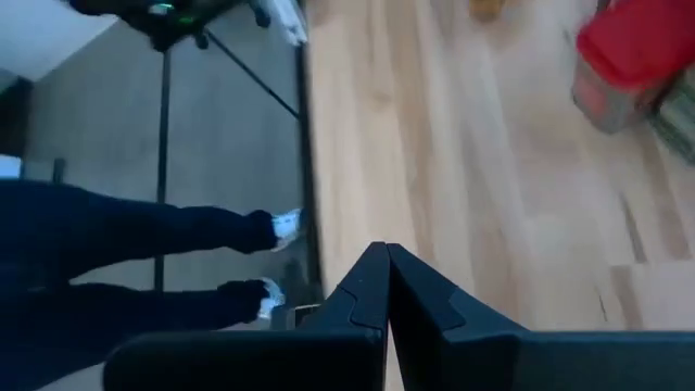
Query: How much is the distance from pixel (507, 60) to pixel (46, 131), in metres? Return JSON.
Result: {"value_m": 3.35}
Query: Pixel (11, 47) vs pixel (263, 150), which is nearer the lens? Return JSON.
Result: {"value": "pixel (263, 150)"}
Query: Estimate depth: pixel (50, 141). Measure in metres. Return JSON.
Result: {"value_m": 2.52}
Query: Tell me how far into the scene pixel (311, 166) sits, measured from the camera. Measure in metres. Return JSON.
Result: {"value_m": 0.37}
Query: what depth is pixel (505, 101) at
Measure in metres. Return JSON.
Result: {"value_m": 0.29}
Query: Depth-wise, pixel (46, 131) or pixel (507, 60): which comes first? Return JSON.
Result: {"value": "pixel (507, 60)"}
